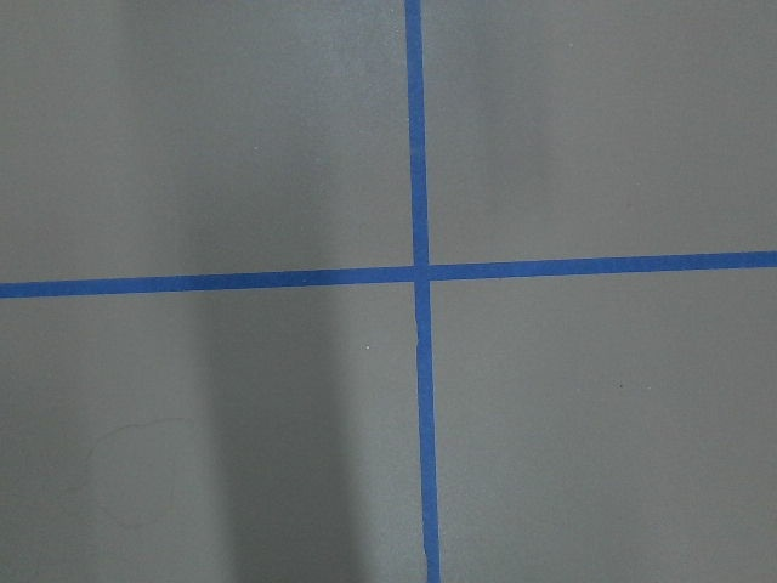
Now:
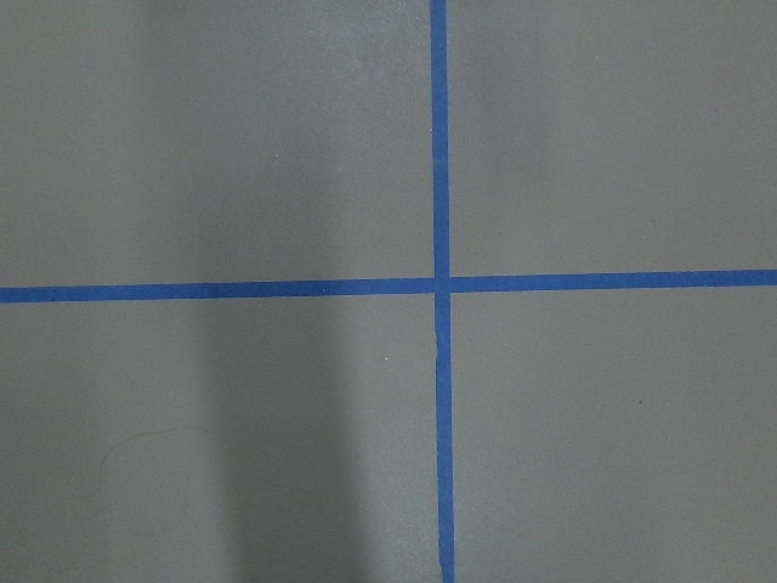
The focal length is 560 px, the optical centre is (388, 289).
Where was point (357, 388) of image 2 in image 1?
[339, 377]
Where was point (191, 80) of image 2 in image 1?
[170, 75]
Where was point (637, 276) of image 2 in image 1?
[616, 261]
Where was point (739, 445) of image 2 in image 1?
[721, 428]
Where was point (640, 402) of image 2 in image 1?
[621, 387]
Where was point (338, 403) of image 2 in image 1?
[320, 393]
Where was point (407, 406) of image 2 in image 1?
[389, 394]
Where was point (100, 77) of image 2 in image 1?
[81, 73]
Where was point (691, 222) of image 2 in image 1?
[668, 207]
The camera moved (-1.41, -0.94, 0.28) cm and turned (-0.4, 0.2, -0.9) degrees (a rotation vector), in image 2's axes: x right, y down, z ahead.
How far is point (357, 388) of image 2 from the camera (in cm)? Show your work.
Match in image 1: (339, 377)
Lens distortion: small
Without the rotation = (339, 377) rotated by (0.4, -0.2, 0.9) degrees = (336, 372)
Shift in x = 336 - 357 = -21 px
Pixels from centre = 336 - 388 = -52 px
Depth = (focal length × move right - pixels from centre × move ahead) / shift = (560 × (-1.41) - (-52) × 0.28) / (-21) = (-789.6 - (-14.56)) / (-21) = -775.04 / (-21) = 36.9 cm
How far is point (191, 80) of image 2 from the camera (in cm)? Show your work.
Match in image 1: (170, 75)
Lens distortion: small
Without the rotation = (170, 75) rotated by (0.4, -0.2, 0.9) degrees = (171, 67)
Shift in x = 171 - 191 = -20 px
Pixels from centre = 171 - 388 = -217 px
Depth = (focal length × move right - pixels from centre × move ahead) / shift = (560 × (-1.41) - (-217) × 0.28) / (-20) = (-789.6 - (-60.76)) / (-20) = -728.84 / (-20) = 36.4 cm
